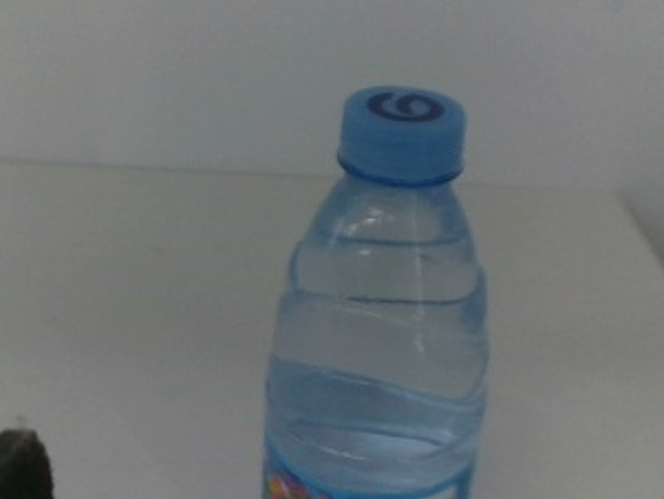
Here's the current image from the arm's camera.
Depth estimate for pixel column 557, row 458, please.
[A] 94 mm
[B] 193 mm
[C] 808 mm
[D] 394 mm
=> [D] 394 mm
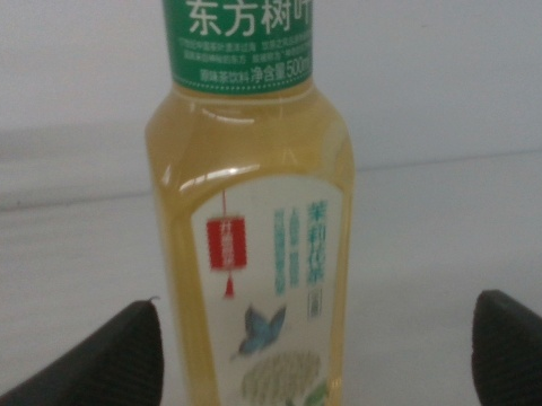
Depth estimate for pixel column 356, row 217, please.
[A] 226 mm
[B] 353 mm
=> [B] 353 mm
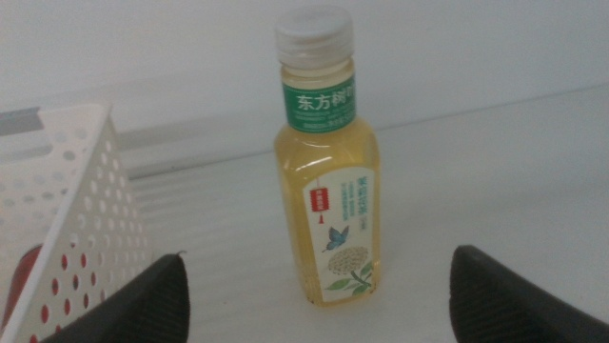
Depth estimate for pixel column 20, row 85, please.
[A] 851 mm
[B] 400 mm
=> [B] 400 mm
